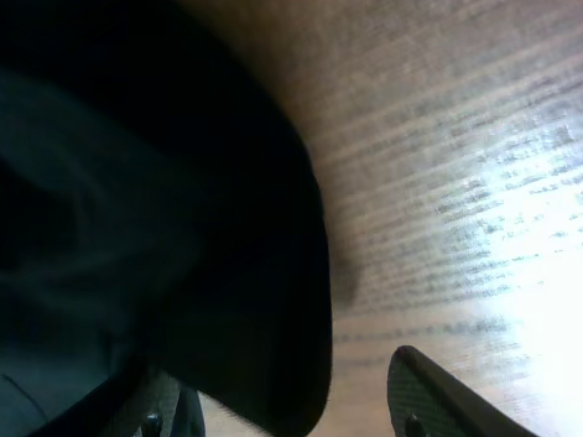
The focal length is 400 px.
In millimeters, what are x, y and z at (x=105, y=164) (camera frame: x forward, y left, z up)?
(90, 42, 12)

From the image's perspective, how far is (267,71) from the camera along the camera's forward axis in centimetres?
8.0

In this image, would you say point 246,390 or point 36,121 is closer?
point 36,121

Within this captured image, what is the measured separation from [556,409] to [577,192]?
0.256 feet

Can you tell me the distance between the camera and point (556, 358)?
117mm

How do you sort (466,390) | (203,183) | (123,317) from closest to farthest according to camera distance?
(466,390) < (203,183) < (123,317)

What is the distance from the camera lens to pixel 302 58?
7.9cm

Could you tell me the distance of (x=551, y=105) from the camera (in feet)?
0.267

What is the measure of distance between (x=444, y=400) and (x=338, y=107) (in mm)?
58

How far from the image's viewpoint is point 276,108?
83mm

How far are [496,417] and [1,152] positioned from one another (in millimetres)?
112

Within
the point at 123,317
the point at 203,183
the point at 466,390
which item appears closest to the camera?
the point at 466,390

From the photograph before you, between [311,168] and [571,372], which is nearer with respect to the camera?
[311,168]

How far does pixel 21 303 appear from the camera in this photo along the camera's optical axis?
0.113 meters

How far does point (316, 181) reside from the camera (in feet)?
0.300

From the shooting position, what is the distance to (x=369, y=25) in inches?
2.99

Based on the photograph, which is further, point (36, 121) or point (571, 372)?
point (571, 372)

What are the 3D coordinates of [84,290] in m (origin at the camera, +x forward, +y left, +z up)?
(0.109, 0.057, -0.020)

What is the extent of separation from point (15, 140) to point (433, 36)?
0.301 feet

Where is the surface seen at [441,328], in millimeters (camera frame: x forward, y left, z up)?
(112, -42, -31)

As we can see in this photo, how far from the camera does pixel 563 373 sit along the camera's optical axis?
4.70 inches

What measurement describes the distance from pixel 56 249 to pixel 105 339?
3.3 centimetres

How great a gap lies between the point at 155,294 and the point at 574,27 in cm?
11.1
